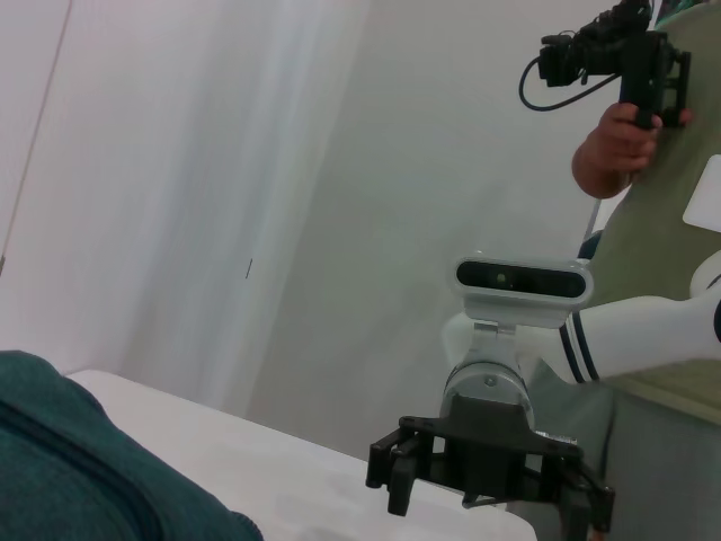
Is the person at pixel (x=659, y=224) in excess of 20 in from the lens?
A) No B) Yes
B) Yes
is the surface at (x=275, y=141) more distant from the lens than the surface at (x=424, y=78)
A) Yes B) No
B) No
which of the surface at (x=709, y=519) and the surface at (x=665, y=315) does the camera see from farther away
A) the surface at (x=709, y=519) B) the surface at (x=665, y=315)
A) the surface at (x=709, y=519)
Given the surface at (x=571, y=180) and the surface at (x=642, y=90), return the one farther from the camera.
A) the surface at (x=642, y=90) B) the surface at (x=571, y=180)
B) the surface at (x=571, y=180)
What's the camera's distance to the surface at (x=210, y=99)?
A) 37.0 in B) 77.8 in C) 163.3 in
A) 37.0 in
